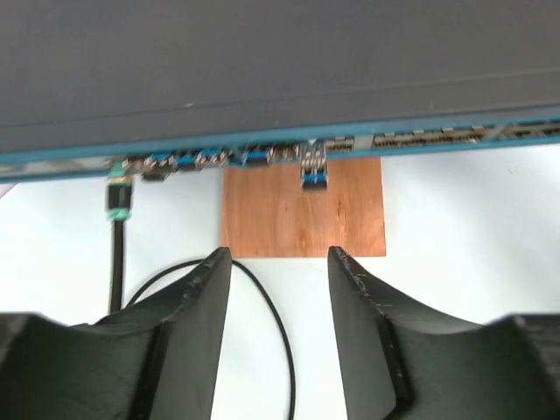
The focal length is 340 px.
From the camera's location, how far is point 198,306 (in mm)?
90

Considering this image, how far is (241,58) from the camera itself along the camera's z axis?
0.592 ft

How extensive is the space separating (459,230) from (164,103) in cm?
40.7

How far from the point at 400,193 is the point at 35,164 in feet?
1.33

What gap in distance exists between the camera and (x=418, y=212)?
0.46 metres

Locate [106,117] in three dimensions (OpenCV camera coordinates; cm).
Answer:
(-9.7, -5.2, 18.6)

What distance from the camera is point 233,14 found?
0.611ft

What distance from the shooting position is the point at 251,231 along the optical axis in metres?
0.47

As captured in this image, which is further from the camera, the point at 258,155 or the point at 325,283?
the point at 325,283

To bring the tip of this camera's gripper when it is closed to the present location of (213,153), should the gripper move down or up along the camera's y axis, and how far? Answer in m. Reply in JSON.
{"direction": "up", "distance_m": 0.049}

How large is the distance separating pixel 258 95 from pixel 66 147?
0.11m

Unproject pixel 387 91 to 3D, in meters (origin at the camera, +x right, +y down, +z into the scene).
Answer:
(0.051, -0.059, 0.166)

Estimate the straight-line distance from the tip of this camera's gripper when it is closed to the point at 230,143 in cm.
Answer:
6.4

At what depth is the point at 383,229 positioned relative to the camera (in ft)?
1.48

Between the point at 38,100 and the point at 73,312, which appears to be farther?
the point at 73,312

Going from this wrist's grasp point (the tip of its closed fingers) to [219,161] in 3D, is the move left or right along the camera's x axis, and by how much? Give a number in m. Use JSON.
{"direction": "left", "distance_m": 0.033}

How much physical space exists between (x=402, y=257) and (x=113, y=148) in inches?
14.84

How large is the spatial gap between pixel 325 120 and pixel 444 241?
35.0cm

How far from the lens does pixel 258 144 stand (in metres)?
0.18

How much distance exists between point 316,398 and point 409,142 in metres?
0.37

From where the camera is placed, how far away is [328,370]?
1.428ft

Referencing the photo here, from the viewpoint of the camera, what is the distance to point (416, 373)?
56 millimetres

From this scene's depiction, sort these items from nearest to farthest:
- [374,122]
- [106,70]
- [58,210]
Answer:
1. [374,122]
2. [106,70]
3. [58,210]

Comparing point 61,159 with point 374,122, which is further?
point 61,159

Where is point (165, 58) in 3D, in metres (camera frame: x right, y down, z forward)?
(-0.064, -0.085, 0.187)

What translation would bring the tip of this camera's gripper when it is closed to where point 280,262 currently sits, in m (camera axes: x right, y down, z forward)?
(-0.002, 0.050, 0.312)

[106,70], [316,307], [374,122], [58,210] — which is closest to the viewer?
[374,122]
